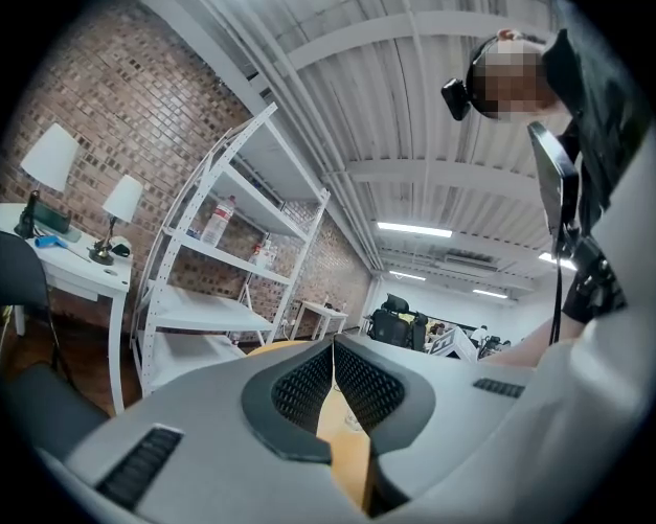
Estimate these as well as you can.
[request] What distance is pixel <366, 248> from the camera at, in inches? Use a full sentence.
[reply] The estimated depth of pixel <366, 248> from the camera is 154.1 in.
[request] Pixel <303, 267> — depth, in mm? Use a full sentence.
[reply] The estimated depth of pixel <303, 267> from the camera is 2338 mm.
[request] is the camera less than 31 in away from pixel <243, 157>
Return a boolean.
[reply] False
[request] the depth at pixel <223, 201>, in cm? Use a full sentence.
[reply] The range from the camera to pixel <223, 201> is 78.5 cm.
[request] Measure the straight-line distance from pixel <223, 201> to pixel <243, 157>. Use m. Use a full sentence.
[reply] Pixel <223, 201> and pixel <243, 157> sit about 0.657 m from each other.
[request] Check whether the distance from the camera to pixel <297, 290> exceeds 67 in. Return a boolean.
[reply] True
